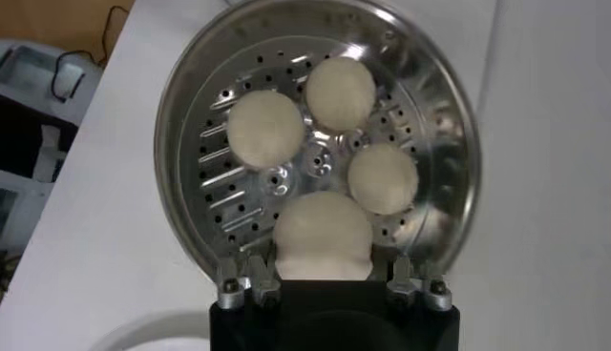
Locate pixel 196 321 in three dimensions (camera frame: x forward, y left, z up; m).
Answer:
(0.421, 0.153, -0.196)

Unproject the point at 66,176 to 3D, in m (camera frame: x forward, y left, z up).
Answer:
(0.405, 0.317, 0.000)

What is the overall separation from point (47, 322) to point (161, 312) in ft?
0.43

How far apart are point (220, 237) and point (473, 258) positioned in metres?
0.39

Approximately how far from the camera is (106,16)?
1.14 metres

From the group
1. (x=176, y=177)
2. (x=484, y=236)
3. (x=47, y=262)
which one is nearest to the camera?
(x=176, y=177)

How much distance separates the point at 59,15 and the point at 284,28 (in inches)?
49.08

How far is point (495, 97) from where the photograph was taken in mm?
551

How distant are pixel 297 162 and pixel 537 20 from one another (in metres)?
0.51

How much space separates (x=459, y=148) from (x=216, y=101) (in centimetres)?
24.7

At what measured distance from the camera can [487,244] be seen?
0.48m

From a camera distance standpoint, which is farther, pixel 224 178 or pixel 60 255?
pixel 60 255

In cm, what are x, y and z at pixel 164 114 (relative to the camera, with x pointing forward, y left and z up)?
(24.9, 11.5, 5.0)

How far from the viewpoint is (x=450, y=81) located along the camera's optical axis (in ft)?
0.99

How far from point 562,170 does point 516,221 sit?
0.11 m

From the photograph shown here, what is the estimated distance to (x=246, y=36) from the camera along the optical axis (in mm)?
303

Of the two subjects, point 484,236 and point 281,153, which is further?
point 484,236

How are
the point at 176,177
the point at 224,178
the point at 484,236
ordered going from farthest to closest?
the point at 484,236 → the point at 224,178 → the point at 176,177

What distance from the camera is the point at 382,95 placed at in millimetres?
349

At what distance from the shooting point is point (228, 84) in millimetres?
325

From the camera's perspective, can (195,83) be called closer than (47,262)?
Yes

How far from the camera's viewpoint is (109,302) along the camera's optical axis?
15.72 inches

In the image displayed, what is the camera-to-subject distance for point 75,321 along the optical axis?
38.8 cm
